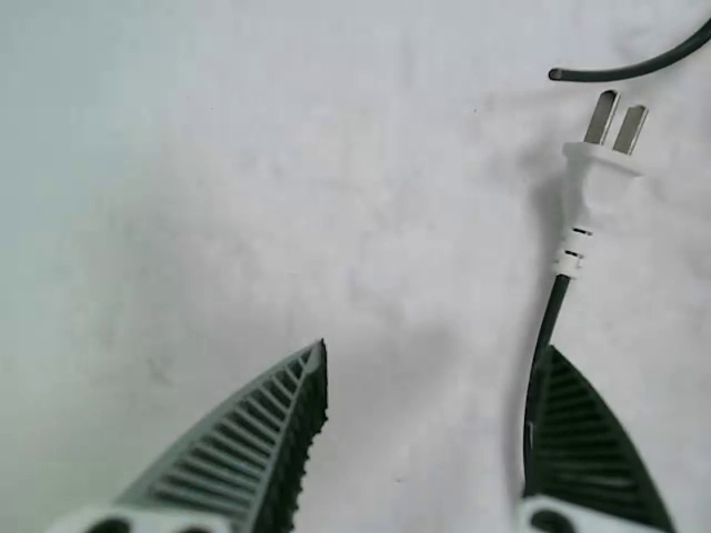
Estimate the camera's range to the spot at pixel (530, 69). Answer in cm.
I'd say 17 centimeters.

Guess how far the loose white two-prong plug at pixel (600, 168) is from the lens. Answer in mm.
Its depth is about 158 millimeters.

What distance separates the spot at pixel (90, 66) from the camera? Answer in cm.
I'd estimate 22 centimeters.

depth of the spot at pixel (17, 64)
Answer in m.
It's 0.23 meters away.

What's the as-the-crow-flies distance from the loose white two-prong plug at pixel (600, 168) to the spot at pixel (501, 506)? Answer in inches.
Somewhere around 4 inches.

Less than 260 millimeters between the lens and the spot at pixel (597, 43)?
yep

